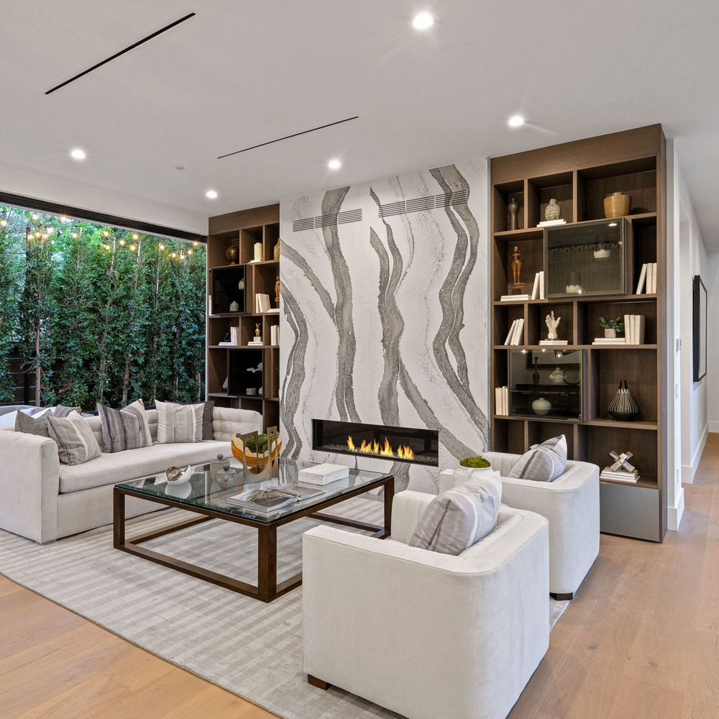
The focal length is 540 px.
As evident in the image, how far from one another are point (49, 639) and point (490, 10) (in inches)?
132

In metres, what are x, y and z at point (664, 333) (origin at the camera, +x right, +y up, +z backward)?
(2.08, 0.18, -3.70)

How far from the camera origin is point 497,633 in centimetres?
169

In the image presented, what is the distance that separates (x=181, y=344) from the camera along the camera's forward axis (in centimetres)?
730

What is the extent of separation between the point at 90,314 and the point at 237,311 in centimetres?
182

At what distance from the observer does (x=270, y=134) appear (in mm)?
3785

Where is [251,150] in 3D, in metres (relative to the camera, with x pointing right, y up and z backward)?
(-0.82, 1.58, -4.09)

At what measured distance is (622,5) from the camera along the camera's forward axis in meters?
2.33

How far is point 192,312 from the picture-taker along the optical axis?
7391mm

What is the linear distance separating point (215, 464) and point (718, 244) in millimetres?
7494

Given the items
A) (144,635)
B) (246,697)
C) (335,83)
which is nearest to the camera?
(246,697)

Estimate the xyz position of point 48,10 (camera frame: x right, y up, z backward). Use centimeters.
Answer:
(-137, 154, -239)

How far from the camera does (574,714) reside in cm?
188

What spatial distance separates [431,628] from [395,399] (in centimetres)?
311

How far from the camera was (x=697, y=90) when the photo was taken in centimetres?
311

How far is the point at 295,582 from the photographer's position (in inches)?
113

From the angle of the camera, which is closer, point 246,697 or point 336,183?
point 246,697

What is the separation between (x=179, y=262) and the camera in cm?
729

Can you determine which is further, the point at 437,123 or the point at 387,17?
the point at 437,123

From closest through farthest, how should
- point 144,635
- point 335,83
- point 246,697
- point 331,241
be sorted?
1. point 246,697
2. point 144,635
3. point 335,83
4. point 331,241

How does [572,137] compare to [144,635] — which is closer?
[144,635]

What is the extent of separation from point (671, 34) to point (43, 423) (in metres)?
4.42

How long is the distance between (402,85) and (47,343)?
4933 millimetres
